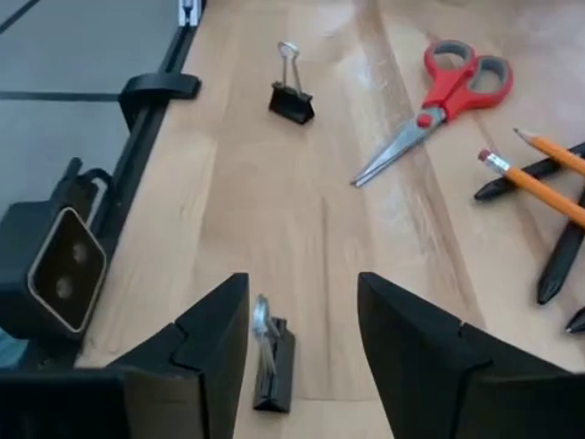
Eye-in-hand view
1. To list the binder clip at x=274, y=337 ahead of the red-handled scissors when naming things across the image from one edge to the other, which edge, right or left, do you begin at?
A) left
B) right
A) left
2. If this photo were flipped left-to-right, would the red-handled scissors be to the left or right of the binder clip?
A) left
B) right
A) left
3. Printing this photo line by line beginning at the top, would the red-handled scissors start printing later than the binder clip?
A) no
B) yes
A) no
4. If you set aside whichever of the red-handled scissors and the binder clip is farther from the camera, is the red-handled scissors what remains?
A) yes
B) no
B) no
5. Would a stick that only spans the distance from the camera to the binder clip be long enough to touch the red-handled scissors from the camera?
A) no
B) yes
A) no
